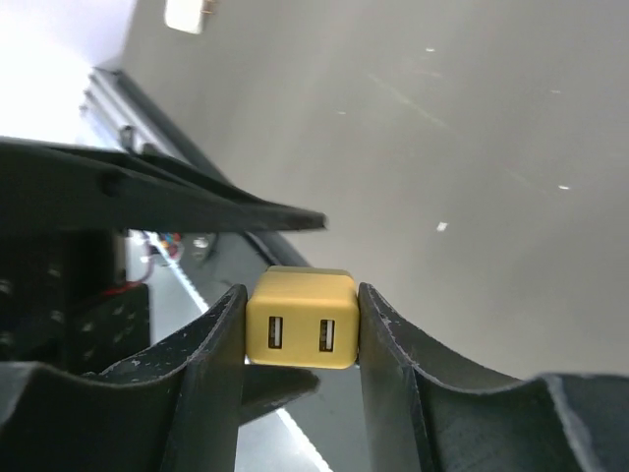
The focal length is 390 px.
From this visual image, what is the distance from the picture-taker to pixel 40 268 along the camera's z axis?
115 millimetres

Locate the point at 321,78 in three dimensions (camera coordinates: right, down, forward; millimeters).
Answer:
(7, -156, 373)

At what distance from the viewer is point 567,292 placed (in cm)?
26.9

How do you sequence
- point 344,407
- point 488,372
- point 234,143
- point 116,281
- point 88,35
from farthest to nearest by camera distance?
point 88,35, point 234,143, point 344,407, point 116,281, point 488,372

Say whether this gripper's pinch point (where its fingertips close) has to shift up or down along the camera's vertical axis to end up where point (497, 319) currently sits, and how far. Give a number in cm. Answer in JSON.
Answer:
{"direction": "down", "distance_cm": 4.2}

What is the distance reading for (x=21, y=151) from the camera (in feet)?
0.298

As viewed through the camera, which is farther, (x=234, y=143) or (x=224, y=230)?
(x=234, y=143)

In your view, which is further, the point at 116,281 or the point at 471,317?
the point at 471,317

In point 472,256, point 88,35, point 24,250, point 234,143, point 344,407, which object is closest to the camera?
point 24,250

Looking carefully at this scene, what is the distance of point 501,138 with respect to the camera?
0.933ft

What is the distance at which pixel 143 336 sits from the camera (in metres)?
0.173

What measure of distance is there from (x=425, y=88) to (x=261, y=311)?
26.0 cm

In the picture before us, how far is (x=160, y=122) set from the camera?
0.541m

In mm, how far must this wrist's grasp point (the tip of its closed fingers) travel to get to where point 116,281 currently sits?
81

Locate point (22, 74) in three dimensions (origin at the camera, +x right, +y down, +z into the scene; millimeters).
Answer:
(-450, -254, 587)

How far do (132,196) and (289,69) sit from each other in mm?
329

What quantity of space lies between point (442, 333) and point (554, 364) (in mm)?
83

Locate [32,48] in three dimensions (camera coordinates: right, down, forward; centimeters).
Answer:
(-42.4, -28.7, 57.4)

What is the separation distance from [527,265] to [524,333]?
0.170 feet

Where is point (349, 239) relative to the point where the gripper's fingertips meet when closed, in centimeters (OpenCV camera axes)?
(3.7, -2.0, 22.3)

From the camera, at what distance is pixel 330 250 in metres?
0.386

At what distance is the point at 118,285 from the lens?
0.162m

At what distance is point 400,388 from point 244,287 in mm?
73

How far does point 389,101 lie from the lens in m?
0.334

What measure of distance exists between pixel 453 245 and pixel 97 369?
10.33 inches

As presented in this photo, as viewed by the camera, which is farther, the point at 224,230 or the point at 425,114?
the point at 425,114

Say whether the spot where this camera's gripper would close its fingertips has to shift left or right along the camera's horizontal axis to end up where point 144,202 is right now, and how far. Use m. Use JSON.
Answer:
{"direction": "left", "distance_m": 0.046}
